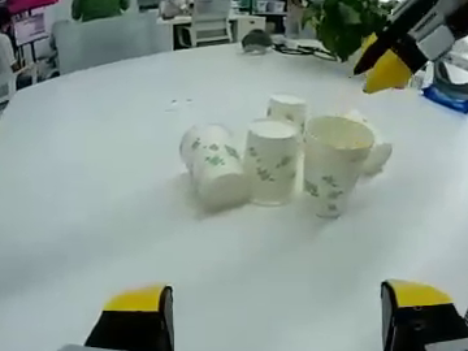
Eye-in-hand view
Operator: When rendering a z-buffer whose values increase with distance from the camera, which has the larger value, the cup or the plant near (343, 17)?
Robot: the plant
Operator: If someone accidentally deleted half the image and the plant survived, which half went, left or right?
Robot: left
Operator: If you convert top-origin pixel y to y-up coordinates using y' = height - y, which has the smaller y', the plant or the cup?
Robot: the cup
